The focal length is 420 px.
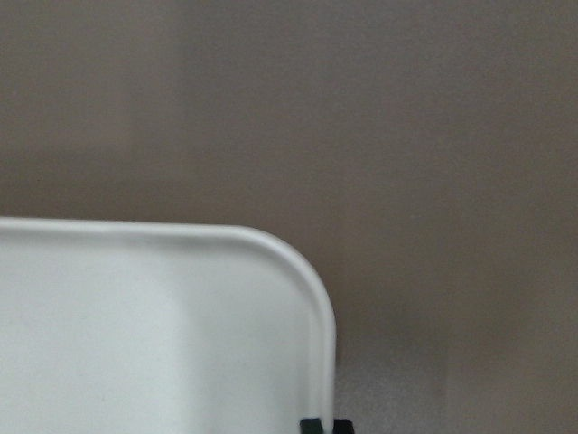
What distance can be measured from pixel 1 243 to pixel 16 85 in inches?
2.39

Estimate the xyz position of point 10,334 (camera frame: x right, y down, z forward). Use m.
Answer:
(-0.108, 0.046, 0.161)

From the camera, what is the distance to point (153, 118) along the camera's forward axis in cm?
15.4

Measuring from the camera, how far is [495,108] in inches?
5.53

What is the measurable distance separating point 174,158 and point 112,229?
0.036 metres

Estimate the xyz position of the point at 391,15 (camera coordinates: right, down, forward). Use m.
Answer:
(0.033, -0.066, 0.137)

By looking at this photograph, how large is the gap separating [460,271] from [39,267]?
15.9 cm

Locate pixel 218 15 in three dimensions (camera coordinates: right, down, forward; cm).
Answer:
(-2.5, -6.8, 14.3)

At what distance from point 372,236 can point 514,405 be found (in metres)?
0.090

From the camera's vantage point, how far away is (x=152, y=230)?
0.517 ft

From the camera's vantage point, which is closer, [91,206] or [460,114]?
[460,114]

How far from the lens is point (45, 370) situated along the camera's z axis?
16.1 centimetres

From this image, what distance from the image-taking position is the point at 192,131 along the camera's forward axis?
15.3 centimetres

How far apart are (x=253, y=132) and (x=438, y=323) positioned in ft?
0.330

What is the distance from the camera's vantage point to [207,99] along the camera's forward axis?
0.492 feet

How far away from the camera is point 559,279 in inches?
5.97

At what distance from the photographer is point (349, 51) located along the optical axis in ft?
0.463

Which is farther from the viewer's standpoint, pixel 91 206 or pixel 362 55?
pixel 91 206

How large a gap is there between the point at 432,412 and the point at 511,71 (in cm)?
13.2

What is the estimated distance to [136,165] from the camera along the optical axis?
158 millimetres
